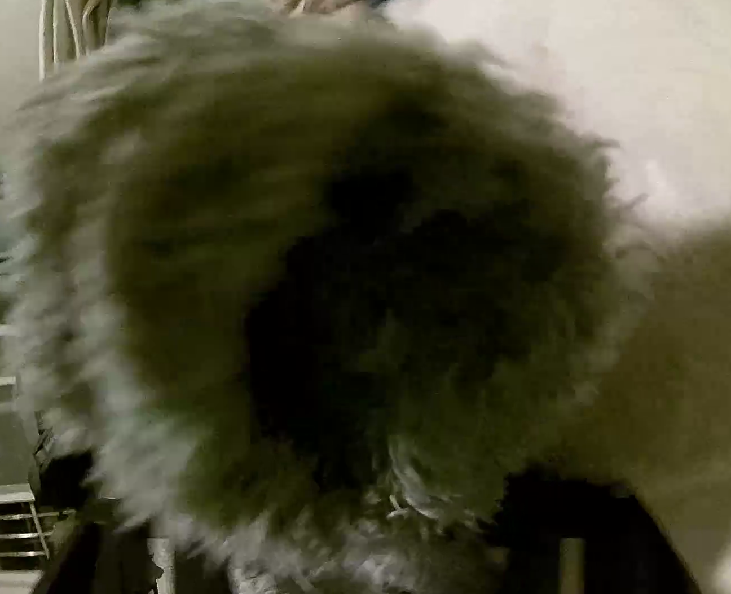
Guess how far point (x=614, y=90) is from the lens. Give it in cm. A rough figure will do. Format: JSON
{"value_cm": 5}
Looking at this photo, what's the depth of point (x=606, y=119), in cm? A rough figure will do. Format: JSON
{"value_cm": 6}
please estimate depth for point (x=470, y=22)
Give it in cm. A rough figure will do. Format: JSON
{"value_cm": 8}
